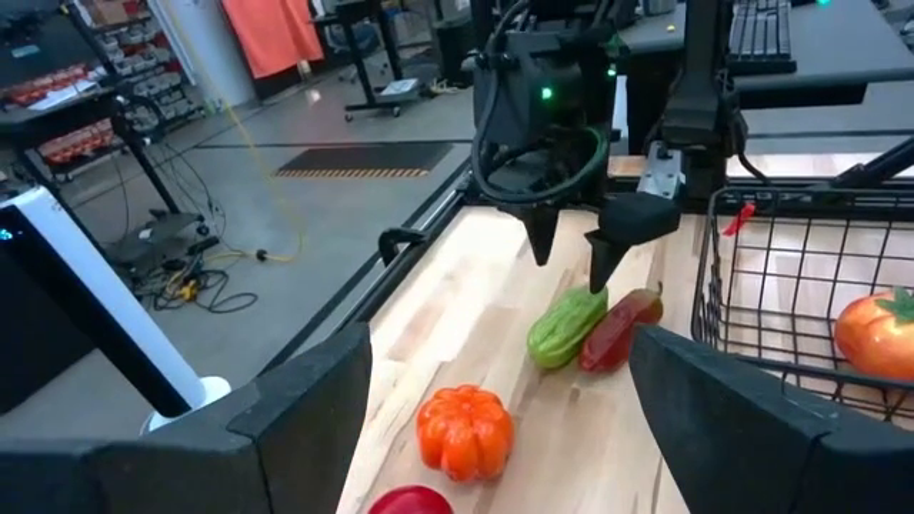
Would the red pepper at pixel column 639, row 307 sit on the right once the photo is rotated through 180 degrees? no
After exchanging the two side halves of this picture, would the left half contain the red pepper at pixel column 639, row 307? yes
